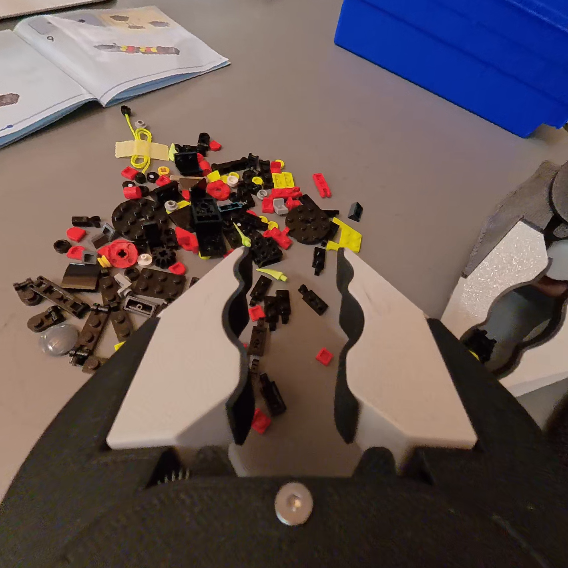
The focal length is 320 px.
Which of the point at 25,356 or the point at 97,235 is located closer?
the point at 25,356

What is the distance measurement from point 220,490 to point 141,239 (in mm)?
175

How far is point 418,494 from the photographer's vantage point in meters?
0.050

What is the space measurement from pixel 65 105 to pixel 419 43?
0.355m

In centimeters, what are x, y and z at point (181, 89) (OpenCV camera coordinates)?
(-8.7, -16.6, 28.1)

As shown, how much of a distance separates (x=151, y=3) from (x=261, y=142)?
0.212 metres

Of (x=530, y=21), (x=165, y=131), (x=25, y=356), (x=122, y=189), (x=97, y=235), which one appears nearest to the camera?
(x=25, y=356)

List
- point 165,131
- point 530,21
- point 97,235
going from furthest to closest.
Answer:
point 530,21, point 165,131, point 97,235

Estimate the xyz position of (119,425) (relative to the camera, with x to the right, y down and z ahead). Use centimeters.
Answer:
(-3.3, 2.9, 6.7)

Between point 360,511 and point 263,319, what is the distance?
0.145m

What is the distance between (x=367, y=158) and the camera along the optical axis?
294 mm

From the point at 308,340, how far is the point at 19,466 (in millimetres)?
141

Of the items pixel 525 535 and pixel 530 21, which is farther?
pixel 530 21

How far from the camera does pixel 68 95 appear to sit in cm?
23.3

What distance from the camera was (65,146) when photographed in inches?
8.78

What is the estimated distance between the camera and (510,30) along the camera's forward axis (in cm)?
31.0

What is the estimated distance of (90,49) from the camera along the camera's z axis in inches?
10.45

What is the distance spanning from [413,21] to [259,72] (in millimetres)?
177

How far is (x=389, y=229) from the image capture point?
256mm

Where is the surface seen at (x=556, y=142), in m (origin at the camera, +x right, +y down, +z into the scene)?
(0.359, -0.186, 0.405)

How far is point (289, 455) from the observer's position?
16.1 cm

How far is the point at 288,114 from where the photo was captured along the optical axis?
11.75 inches

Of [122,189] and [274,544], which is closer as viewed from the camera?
[274,544]
